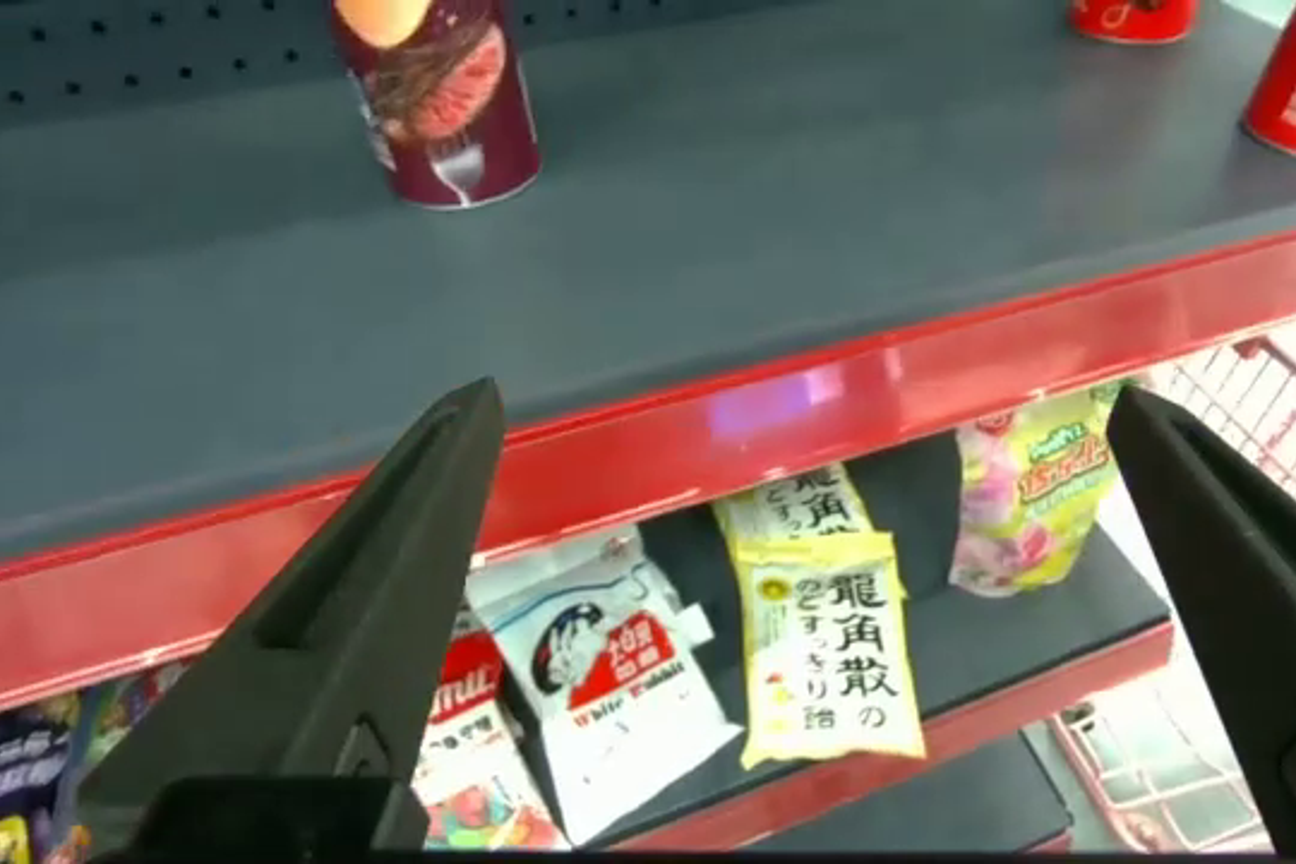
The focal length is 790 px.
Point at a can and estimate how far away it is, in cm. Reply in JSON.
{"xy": [430, 58], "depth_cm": 28.4}
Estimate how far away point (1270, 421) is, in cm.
61.7
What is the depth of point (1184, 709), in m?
1.12
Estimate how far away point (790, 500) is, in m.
0.71
